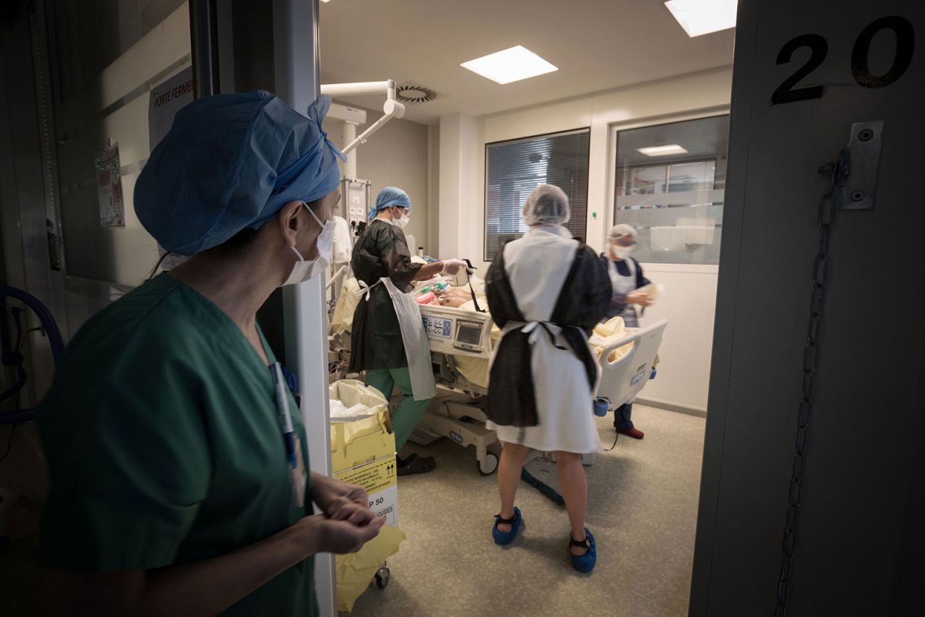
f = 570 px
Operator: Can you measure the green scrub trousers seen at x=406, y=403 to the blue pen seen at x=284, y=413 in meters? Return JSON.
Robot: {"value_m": 1.668}
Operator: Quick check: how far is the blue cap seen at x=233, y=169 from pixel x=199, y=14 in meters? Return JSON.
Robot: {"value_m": 0.616}
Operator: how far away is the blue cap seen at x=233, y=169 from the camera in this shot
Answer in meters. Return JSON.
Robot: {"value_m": 0.761}
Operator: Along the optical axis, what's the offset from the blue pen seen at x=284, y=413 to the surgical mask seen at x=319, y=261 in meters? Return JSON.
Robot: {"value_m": 0.135}
